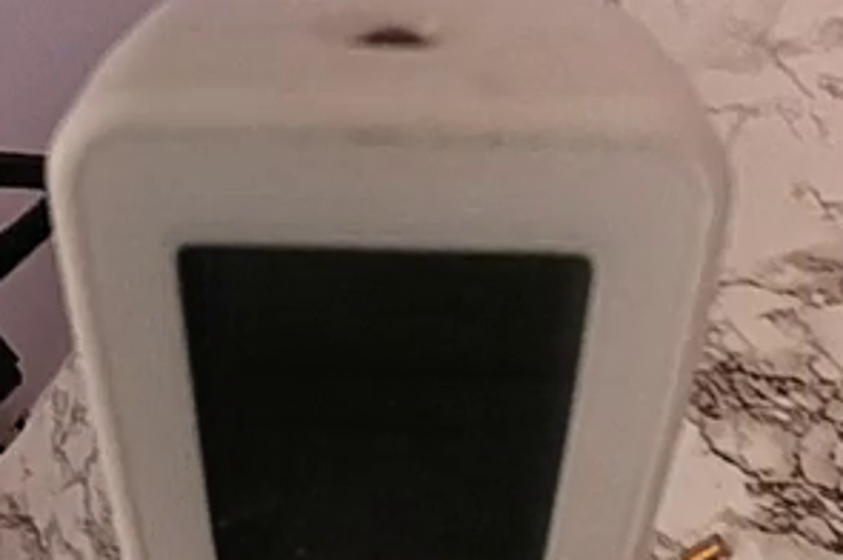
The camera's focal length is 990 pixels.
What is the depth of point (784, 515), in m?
0.318
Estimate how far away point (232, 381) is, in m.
0.056
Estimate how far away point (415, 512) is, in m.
0.060
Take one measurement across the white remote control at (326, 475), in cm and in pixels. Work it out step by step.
Real span ≈ 3.5 cm
Edges: (110, 475), (664, 475)
Span in pixels = 664 - 110 = 554 px
